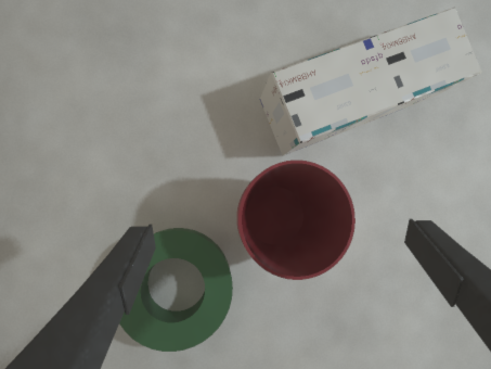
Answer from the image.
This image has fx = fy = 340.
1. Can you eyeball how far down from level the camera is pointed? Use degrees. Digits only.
84
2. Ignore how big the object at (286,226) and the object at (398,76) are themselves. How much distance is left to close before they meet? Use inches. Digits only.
0.4
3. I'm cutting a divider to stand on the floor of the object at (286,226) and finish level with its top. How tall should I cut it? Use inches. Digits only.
2.1
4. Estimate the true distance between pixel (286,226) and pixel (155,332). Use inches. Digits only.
3.4
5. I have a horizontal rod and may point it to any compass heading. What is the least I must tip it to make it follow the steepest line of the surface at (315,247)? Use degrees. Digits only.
84
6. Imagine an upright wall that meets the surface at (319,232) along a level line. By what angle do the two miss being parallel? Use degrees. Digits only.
9
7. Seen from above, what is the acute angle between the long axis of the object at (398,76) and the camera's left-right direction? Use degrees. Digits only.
22
